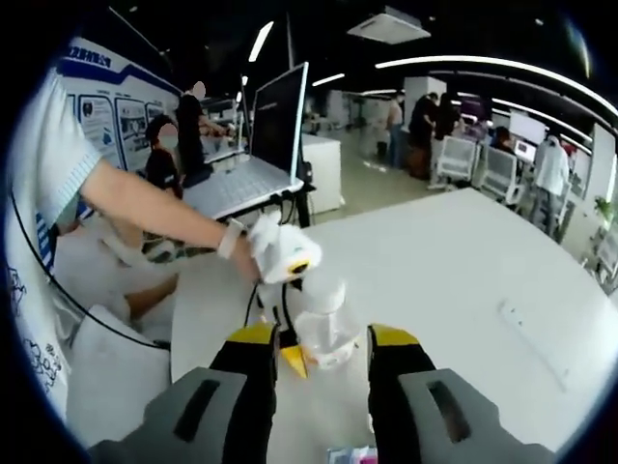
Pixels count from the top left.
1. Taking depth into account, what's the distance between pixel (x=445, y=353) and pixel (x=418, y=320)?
~7.7 cm.
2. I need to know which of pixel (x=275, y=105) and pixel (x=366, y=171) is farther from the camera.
Pixel (x=366, y=171).
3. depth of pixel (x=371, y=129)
~394.7 cm.
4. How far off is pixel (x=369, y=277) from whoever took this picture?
~37.9 cm.
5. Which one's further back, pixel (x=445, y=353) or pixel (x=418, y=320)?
Pixel (x=418, y=320).
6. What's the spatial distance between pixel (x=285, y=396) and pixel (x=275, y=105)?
~54.8 cm.
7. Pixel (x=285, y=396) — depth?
~20.3 cm.
